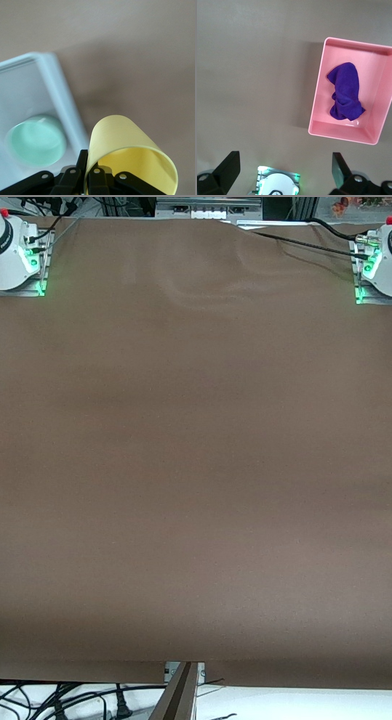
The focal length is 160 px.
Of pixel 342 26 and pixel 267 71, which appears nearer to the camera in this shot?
pixel 342 26

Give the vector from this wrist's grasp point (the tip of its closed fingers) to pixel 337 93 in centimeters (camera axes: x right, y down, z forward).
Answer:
(15.6, -7.4, 37.9)

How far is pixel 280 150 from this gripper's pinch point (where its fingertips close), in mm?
559

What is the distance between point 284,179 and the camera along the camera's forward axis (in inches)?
27.57

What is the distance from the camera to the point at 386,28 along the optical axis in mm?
510

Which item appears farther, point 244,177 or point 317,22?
point 244,177

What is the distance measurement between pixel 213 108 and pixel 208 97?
0.167ft

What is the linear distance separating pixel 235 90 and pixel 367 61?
0.508 meters

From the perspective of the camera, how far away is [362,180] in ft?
0.329

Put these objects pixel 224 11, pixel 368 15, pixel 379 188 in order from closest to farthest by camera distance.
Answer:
pixel 379 188 < pixel 368 15 < pixel 224 11

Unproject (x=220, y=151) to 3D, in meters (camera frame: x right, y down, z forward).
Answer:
(-0.339, 0.248, 0.726)

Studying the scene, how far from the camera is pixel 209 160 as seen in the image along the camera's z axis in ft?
2.456

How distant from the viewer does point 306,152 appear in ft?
2.235

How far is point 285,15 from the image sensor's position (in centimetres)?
53.1

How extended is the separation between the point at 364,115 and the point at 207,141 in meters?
0.691

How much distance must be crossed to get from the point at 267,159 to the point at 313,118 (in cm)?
29.2

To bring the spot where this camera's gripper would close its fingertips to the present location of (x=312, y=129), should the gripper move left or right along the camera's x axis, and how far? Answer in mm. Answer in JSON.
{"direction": "right", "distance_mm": 74}

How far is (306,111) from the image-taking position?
62.5cm

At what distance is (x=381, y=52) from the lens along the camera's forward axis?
1.747 ft

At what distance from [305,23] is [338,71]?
0.198 meters

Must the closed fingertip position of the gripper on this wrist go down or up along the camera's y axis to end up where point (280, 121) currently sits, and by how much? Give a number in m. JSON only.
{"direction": "down", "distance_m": 0.039}

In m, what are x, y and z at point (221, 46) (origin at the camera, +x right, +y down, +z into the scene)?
(-0.269, -0.190, 0.583)

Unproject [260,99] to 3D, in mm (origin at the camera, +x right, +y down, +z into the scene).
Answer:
(-133, 6, 628)

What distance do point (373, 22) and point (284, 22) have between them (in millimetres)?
295

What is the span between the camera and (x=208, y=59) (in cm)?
60.3

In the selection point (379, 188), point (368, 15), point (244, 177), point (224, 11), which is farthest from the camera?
point (244, 177)

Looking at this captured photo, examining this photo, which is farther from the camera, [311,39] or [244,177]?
[244,177]
